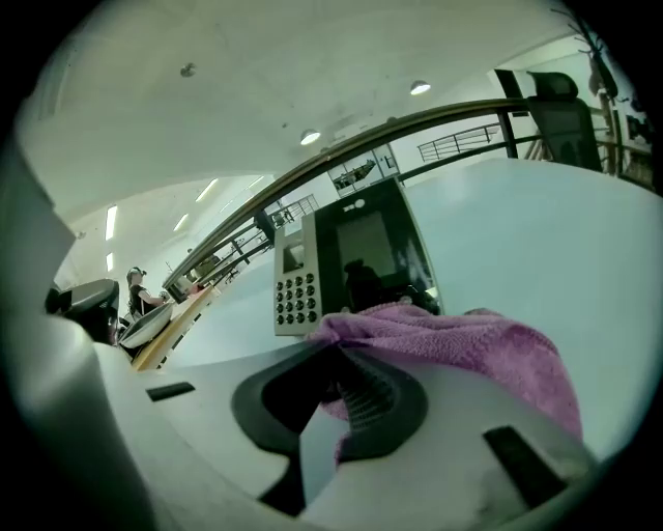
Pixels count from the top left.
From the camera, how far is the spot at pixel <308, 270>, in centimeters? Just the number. 15.1
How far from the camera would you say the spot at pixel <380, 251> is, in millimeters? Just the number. 122
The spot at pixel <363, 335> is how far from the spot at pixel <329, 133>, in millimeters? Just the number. 6077
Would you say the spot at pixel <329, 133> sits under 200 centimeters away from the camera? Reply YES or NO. NO
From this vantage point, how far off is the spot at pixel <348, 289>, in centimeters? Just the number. 12.6
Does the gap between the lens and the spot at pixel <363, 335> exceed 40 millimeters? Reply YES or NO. YES
